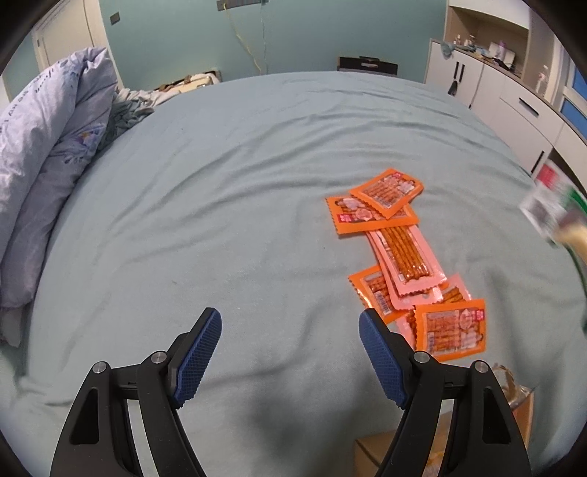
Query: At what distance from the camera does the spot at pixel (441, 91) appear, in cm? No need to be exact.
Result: Roughly 58 cm
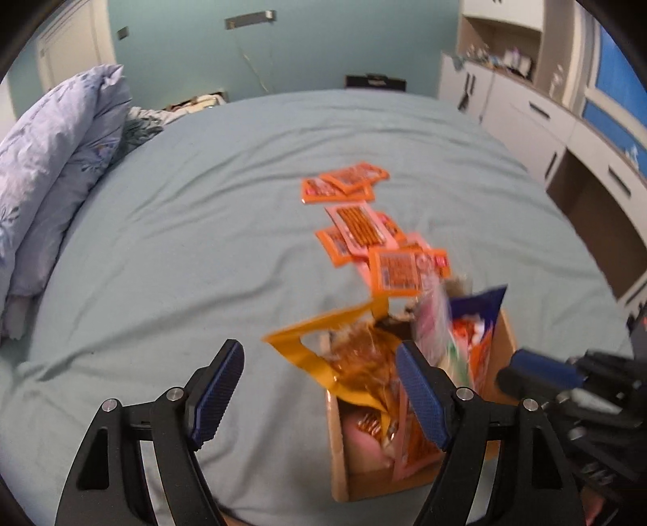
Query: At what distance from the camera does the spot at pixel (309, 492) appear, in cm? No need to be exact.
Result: Roughly 16 cm
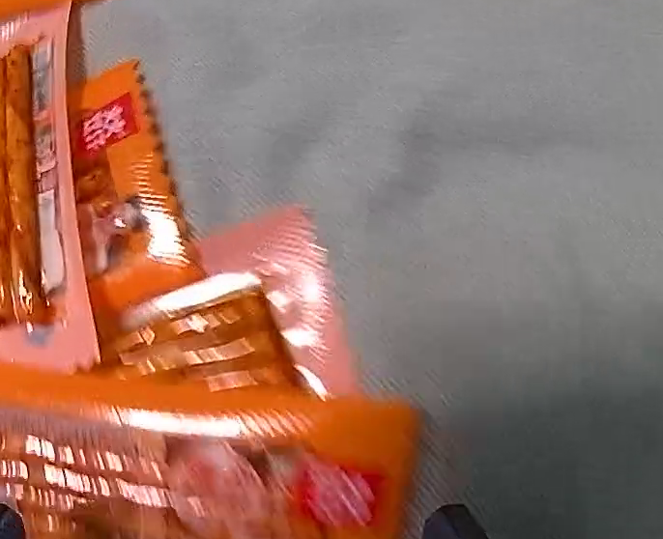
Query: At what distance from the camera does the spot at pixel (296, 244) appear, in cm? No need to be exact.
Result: Roughly 18 cm
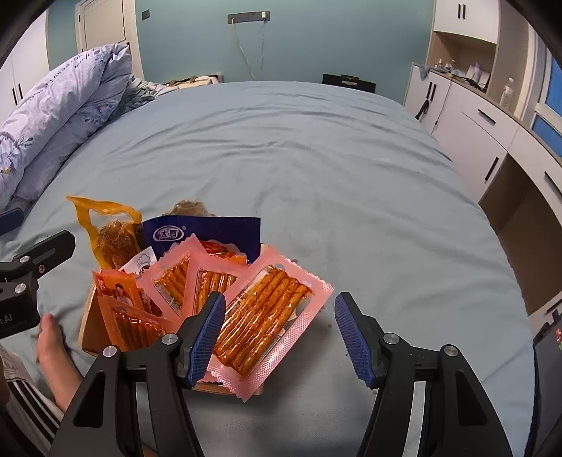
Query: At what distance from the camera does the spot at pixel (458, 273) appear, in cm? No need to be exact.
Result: Roughly 25 cm
